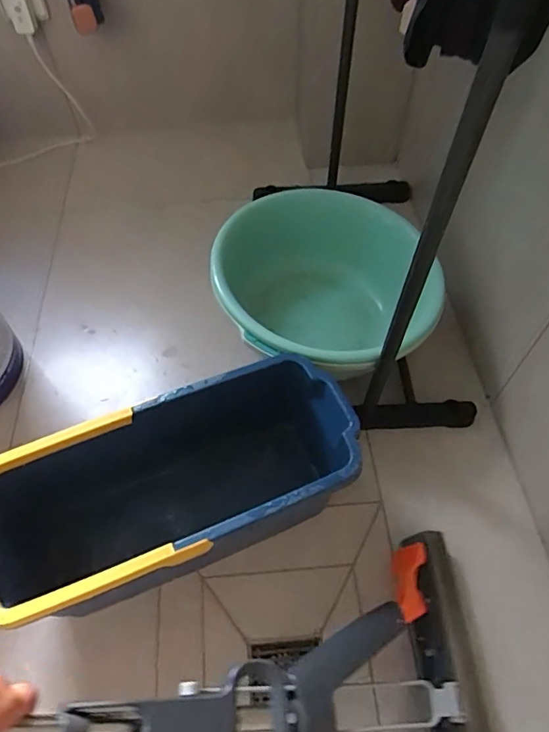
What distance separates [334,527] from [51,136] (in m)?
1.169

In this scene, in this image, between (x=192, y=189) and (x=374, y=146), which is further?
(x=192, y=189)

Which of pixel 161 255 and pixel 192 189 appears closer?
pixel 161 255

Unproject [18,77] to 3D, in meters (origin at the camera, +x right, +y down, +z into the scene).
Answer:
(-0.604, -0.679, 1.134)

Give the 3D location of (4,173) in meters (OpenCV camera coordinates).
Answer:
(-0.724, -0.514, 1.290)

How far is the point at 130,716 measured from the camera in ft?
1.294

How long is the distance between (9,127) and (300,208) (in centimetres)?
84.3

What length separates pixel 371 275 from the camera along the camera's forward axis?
3.017 ft

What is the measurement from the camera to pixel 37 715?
1.204 ft

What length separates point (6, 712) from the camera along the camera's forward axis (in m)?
0.339

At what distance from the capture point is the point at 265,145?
1266mm

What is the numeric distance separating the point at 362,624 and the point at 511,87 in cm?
72.6

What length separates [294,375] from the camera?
26.62 inches

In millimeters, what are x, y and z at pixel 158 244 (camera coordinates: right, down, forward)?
(-276, -290, 1156)

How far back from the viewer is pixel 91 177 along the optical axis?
4.841ft

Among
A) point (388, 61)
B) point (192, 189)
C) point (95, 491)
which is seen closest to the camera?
point (95, 491)

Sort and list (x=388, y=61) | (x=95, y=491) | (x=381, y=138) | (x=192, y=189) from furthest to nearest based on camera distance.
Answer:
(x=192, y=189)
(x=381, y=138)
(x=388, y=61)
(x=95, y=491)

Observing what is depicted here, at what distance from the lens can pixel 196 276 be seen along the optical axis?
3.511 feet

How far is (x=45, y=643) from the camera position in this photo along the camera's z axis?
596 mm

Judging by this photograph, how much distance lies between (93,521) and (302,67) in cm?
98.7

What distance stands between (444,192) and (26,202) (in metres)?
1.258

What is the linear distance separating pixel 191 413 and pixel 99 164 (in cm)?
105.5

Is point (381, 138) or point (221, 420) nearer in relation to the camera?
point (221, 420)
